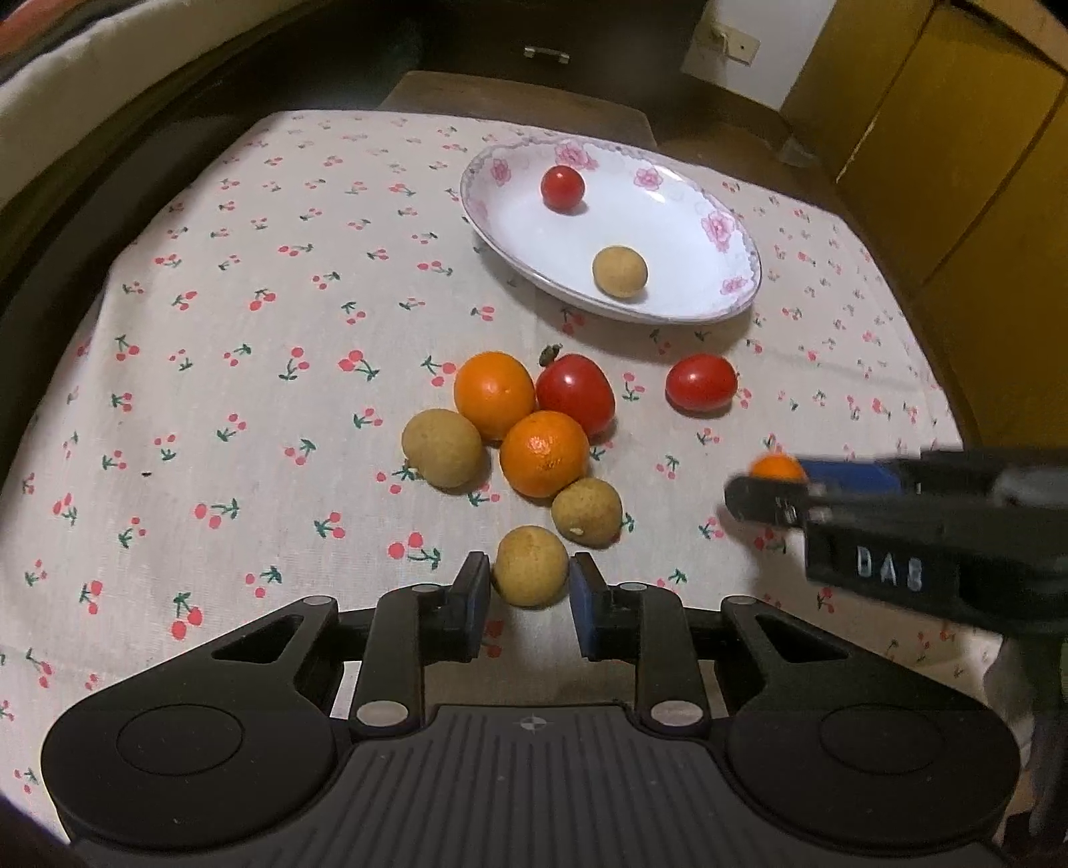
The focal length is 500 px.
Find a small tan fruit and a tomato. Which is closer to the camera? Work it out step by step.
Small tan fruit: pixel (587, 511), depth ≈ 18.3 cm
Tomato: pixel (702, 384), depth ≈ 22.6 cm
Comparison: 18.3 < 22.6
Closer to the camera: small tan fruit
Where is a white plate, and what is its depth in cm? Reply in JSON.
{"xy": [702, 260], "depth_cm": 29.6}
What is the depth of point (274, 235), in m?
0.245
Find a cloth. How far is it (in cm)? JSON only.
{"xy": [209, 468], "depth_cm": 17.4}
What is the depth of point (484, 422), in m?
0.194
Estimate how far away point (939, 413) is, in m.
0.297
